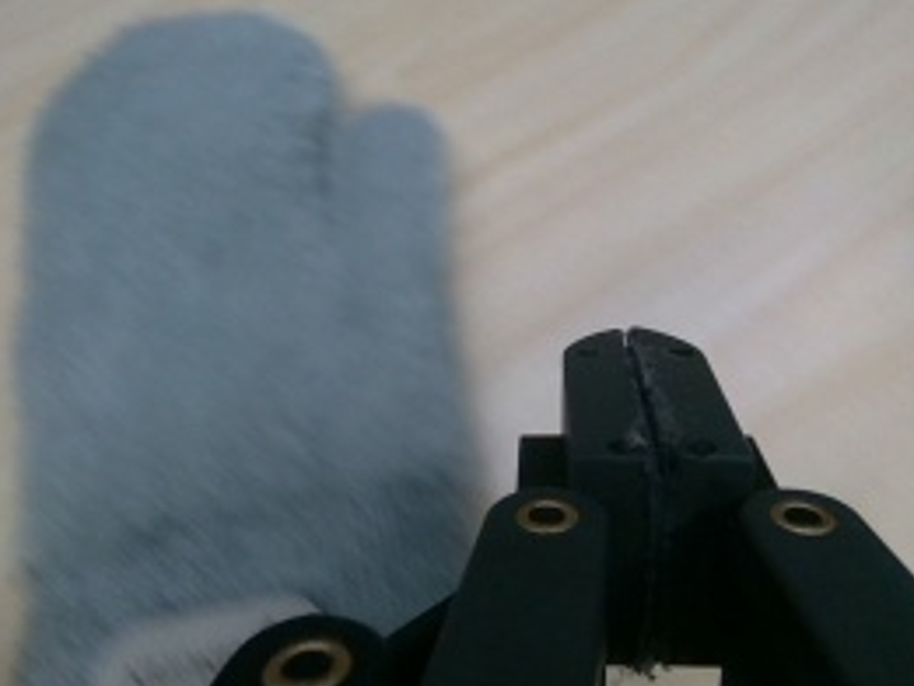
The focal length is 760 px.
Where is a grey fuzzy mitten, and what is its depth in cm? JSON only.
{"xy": [246, 442], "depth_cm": 17.6}
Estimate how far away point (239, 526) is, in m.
0.165
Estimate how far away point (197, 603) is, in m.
0.158
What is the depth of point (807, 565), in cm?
6.5
